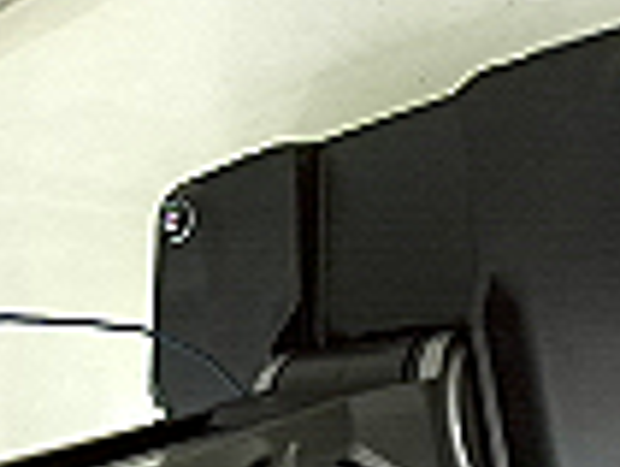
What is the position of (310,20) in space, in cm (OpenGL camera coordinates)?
(0.3, 37.4, -94.9)

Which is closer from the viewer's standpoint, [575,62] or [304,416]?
[304,416]

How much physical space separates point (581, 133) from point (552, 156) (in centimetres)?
2.9

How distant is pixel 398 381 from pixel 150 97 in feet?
3.19

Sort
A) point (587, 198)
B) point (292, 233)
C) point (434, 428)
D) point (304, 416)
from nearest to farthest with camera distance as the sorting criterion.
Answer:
point (304, 416)
point (434, 428)
point (587, 198)
point (292, 233)

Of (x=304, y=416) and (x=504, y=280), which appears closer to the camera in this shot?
(x=304, y=416)

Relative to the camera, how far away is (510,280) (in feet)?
1.36

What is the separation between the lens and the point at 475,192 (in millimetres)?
448

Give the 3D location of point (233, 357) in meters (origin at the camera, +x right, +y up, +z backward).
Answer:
(-0.081, -0.134, -0.588)

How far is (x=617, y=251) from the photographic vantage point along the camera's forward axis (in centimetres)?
38.3

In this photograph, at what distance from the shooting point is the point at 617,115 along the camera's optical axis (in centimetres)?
39.8

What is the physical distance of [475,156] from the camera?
45.6 centimetres

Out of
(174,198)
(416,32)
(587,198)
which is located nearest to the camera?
(587,198)

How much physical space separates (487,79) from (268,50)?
61.2cm

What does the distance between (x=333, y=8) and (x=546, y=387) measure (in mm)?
751

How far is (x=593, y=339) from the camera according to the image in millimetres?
378

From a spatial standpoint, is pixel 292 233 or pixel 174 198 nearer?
pixel 292 233

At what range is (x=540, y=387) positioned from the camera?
0.39 m

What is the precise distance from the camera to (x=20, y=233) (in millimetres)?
1404

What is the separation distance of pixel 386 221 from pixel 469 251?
0.11 metres

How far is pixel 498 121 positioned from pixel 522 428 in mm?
255

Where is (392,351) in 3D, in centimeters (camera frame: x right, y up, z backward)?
(6.2, -8.8, -39.1)

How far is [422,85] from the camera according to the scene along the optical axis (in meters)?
0.82
